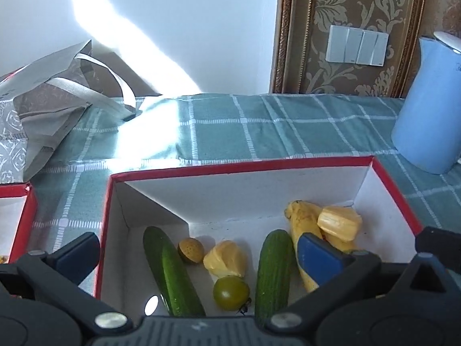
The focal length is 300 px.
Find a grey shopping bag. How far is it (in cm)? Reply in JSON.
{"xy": [8, 120], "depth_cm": 35.4}
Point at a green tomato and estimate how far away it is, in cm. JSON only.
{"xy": [231, 293], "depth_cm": 26.4}
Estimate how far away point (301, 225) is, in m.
0.30
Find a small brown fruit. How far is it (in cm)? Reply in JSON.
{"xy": [191, 249], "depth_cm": 30.8}
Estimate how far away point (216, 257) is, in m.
0.29
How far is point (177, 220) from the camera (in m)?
0.35
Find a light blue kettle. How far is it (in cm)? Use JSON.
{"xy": [445, 108], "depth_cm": 36.3}
